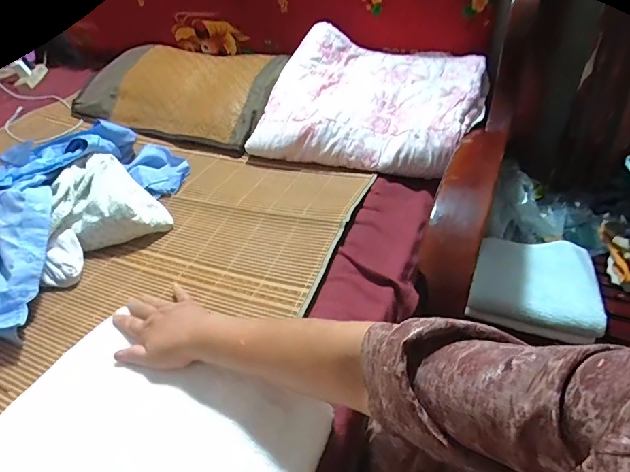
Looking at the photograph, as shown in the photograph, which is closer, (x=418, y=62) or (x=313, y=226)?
(x=313, y=226)

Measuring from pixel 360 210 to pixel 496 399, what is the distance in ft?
1.57

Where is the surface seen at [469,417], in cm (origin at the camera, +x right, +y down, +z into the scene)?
(10.0, 11.8, 26.9)

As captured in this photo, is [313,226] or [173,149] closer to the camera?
[313,226]

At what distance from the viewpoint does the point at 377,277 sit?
0.61 metres

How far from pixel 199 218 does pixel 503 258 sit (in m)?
0.54

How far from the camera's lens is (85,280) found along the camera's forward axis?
2.216 feet

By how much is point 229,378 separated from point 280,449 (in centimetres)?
9.8

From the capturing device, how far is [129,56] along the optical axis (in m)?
1.21

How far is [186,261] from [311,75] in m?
0.52

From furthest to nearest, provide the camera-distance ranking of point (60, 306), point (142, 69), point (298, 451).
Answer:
point (142, 69), point (60, 306), point (298, 451)

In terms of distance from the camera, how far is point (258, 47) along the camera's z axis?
1.15 m

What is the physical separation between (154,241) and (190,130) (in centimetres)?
35.8

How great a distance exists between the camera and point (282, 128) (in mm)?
852

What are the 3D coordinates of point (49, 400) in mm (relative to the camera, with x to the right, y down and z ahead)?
(-330, 205, 515)

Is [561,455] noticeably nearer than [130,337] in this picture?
Yes

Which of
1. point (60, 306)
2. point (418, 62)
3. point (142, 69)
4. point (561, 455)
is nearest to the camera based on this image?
point (561, 455)

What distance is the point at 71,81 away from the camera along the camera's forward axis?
1298 millimetres

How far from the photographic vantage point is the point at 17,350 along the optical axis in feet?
1.89

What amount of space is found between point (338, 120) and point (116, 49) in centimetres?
88.2

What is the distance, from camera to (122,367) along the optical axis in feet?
1.75

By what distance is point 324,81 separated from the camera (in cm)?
90.0

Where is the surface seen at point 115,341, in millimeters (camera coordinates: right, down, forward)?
(-271, 143, 565)
